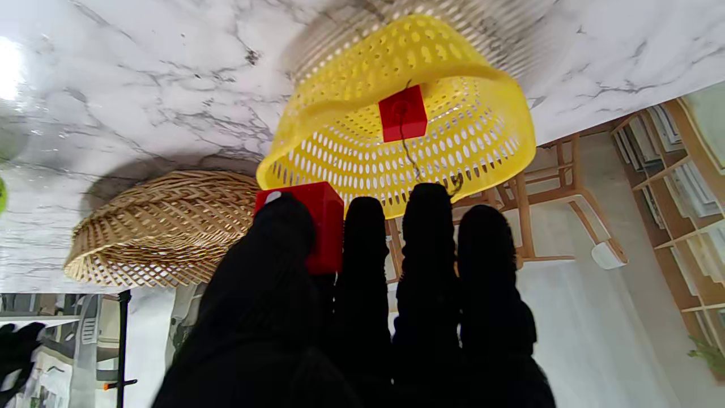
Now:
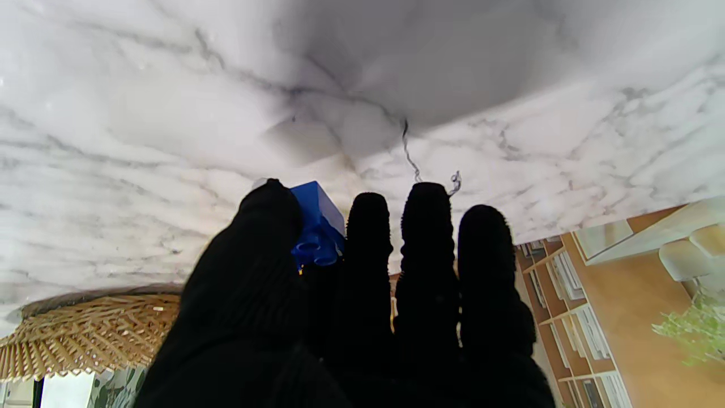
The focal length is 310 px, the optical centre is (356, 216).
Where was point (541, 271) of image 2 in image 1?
[658, 187]
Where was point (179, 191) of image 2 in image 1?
out of view
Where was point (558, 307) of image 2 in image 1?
[681, 226]
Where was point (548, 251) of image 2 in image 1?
[667, 163]
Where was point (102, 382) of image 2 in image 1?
[178, 319]
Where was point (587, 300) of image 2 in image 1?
[722, 216]
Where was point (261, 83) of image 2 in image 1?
out of view
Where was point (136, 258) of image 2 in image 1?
[205, 70]
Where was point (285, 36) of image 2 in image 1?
out of view
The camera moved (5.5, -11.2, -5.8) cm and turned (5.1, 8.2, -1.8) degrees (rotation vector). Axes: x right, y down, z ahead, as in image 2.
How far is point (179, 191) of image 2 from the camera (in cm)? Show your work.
Same point in image 1: out of view, so can't triangulate
Depth ≈ 16.3 cm
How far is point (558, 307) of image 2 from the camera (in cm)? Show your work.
Same point in image 1: (681, 226)
Lens distortion: too large to triangulate
Depth ≈ 67.2 cm
